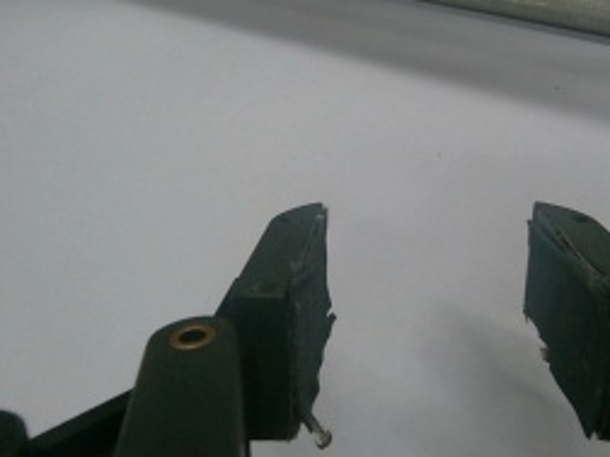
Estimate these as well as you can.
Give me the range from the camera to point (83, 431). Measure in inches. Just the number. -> 2.6
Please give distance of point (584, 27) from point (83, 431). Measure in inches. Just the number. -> 7.6
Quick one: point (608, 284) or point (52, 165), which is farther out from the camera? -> point (52, 165)
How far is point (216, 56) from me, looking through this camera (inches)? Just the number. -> 9.0
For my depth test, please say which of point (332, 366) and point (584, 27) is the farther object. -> point (584, 27)
